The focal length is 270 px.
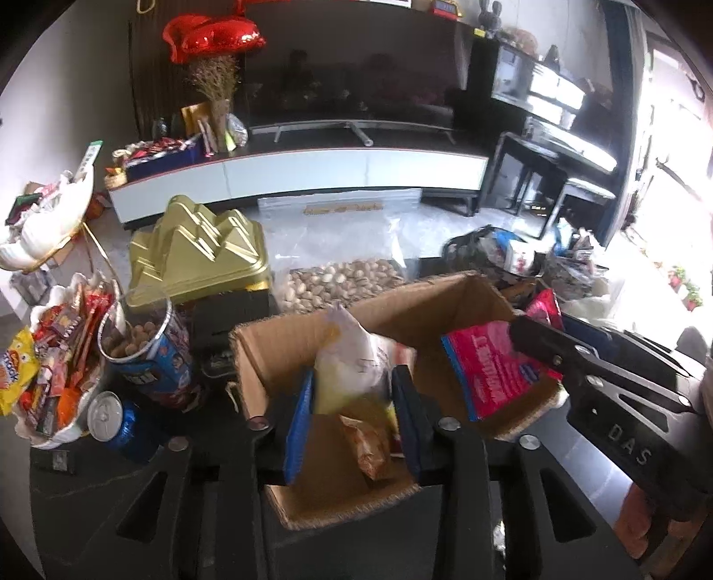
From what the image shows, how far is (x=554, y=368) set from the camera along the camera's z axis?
102 mm

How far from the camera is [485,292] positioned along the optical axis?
0.819 ft

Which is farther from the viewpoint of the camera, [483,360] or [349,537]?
[349,537]

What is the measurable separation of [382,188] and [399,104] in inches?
20.63

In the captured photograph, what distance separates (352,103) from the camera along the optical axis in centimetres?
114.0

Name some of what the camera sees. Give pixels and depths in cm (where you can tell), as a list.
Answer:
- open cardboard box [450,290]: 26.1 cm
- gold lid [200,254]: 28.5 cm
- orange packet [369,446]
- pink packet [495,374]: 13.8 cm
- blue can [120,423]

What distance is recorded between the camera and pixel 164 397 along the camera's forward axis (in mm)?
236

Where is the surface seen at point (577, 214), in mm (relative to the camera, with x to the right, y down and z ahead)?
(1834, -724, 1595)

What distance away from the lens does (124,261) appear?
1057mm

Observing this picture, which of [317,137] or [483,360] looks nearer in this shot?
[483,360]

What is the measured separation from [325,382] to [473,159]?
1465 mm

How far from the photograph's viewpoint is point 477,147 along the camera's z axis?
1.271 metres

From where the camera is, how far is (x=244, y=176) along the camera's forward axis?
1045mm

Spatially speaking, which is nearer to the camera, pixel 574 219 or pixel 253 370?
pixel 253 370

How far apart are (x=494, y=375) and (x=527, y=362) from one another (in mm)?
21

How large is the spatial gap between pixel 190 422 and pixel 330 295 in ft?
0.851

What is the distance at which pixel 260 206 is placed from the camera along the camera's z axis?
0.294 meters

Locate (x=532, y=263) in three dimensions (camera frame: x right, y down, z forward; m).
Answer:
(0.321, -0.071, 0.412)
